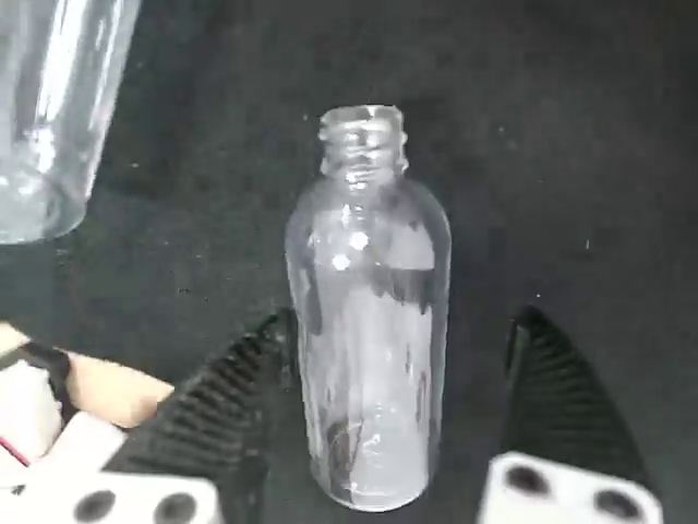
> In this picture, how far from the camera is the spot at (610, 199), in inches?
5.6
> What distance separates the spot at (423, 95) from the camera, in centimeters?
13.1
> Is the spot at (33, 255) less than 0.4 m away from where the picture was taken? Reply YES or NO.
YES
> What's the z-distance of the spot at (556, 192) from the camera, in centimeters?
14.2
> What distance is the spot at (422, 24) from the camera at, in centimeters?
12.3
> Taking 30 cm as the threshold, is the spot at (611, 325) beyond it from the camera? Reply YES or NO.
NO
